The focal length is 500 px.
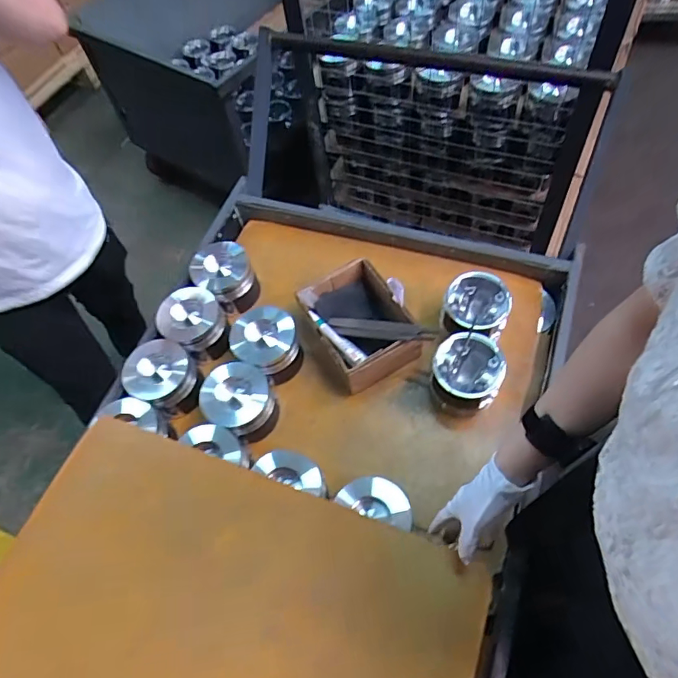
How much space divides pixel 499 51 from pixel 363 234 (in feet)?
1.717

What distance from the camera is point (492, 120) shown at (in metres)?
1.132

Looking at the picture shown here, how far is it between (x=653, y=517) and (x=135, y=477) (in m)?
0.674

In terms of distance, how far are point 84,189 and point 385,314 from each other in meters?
0.699

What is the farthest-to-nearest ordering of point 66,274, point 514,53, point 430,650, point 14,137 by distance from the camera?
point 514,53 → point 66,274 → point 14,137 → point 430,650

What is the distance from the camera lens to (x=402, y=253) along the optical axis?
3.350ft

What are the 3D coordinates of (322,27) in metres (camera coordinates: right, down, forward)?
(-0.038, -0.731, 1.169)

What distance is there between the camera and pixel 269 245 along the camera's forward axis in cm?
110.2

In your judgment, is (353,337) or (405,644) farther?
(353,337)

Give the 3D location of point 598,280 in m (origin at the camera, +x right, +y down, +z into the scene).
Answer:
(0.840, -0.189, 1.612)

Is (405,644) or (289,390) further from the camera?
(289,390)

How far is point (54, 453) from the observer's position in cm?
158.5

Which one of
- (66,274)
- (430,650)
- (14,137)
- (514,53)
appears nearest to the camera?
(430,650)

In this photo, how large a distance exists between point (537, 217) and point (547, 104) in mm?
329

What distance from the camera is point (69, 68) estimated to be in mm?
2258

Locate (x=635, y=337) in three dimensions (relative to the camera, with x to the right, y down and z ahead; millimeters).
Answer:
(288, -2, 485)

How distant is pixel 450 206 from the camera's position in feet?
4.662

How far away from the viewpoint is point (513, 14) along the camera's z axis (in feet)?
3.807

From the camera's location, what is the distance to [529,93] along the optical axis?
1063 millimetres

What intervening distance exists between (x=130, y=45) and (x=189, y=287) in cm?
149.3

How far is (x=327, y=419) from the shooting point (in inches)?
34.98

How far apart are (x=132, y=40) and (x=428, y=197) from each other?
1.379 metres

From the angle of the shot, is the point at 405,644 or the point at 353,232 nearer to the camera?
the point at 405,644
